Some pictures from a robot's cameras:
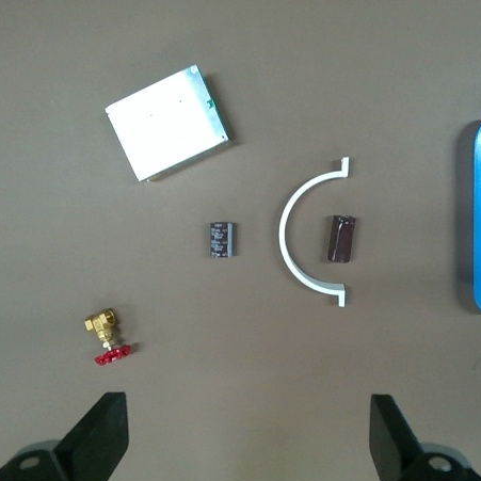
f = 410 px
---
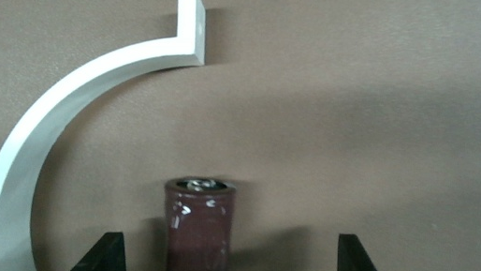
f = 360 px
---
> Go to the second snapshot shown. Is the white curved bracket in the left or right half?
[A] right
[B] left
[B] left
